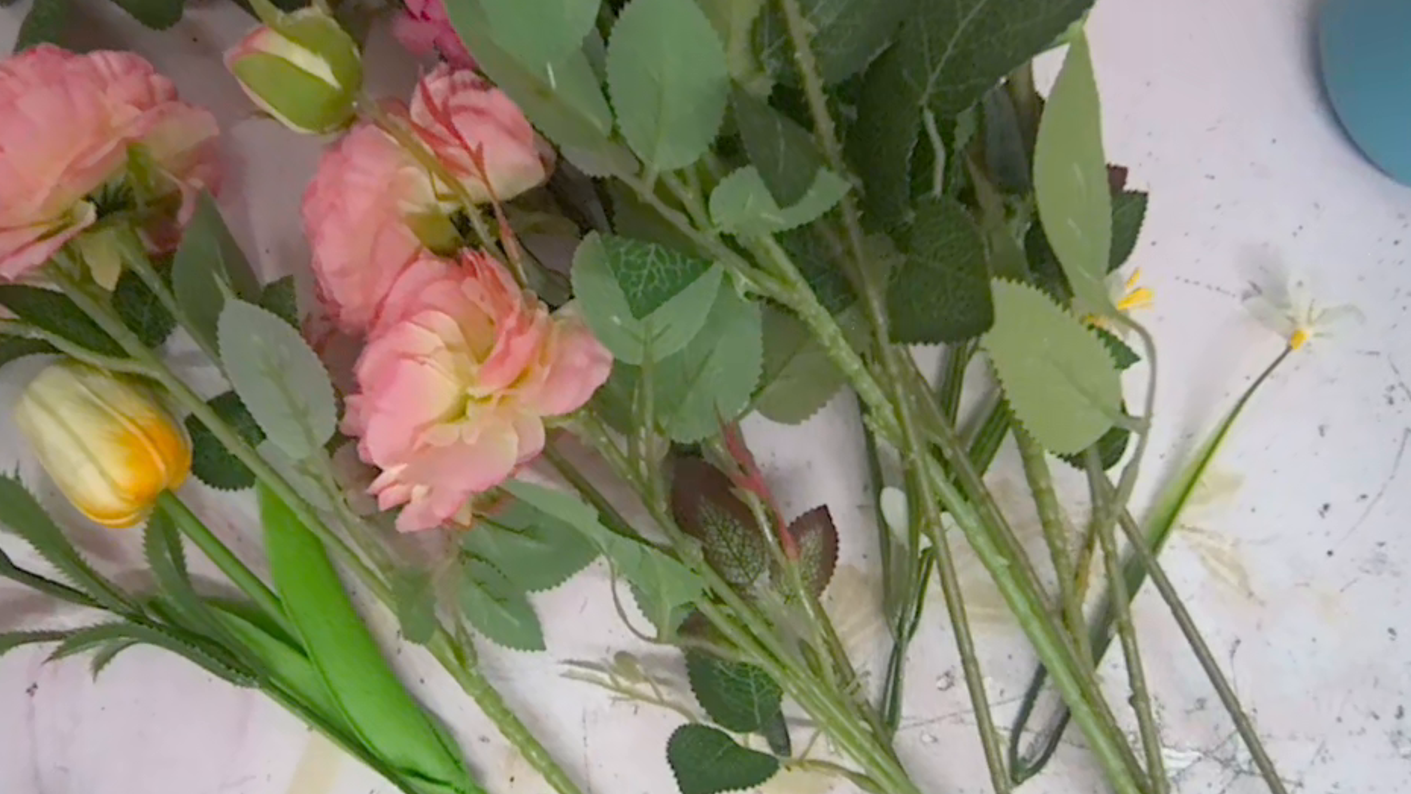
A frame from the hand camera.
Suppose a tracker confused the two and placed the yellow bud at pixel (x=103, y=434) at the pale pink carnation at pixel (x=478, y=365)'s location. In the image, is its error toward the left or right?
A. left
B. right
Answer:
B
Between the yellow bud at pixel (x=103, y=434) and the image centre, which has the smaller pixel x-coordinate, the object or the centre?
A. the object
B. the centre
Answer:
A
